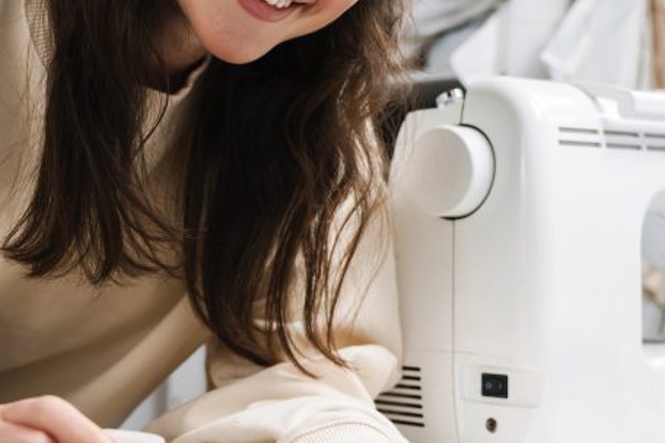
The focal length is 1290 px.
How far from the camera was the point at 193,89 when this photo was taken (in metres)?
1.08

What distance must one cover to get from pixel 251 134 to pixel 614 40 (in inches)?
35.6

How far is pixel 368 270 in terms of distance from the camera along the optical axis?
1134mm

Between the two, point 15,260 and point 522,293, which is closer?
point 15,260

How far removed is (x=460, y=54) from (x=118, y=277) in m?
0.91

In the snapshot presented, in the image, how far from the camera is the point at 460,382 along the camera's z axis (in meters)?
1.17

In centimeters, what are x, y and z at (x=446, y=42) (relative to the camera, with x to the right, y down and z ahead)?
(17, -27, 197)

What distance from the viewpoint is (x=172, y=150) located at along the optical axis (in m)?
1.08

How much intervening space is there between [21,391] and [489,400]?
1.35 ft

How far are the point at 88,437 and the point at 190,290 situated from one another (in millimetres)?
462

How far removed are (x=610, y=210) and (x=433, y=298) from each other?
0.17m

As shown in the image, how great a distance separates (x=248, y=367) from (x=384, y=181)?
0.22m

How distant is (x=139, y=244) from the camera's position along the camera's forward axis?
102 centimetres

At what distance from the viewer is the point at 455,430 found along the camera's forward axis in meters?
1.18

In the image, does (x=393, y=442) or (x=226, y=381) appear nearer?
(x=393, y=442)

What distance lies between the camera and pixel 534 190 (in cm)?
113

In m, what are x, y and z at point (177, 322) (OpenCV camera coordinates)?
(-0.14, 0.09, 1.11)

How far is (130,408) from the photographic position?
1.16m

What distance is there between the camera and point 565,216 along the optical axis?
1.14 meters

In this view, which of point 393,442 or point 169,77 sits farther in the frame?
point 169,77

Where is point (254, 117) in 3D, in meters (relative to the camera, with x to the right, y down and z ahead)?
(-0.07, -0.09, 1.07)
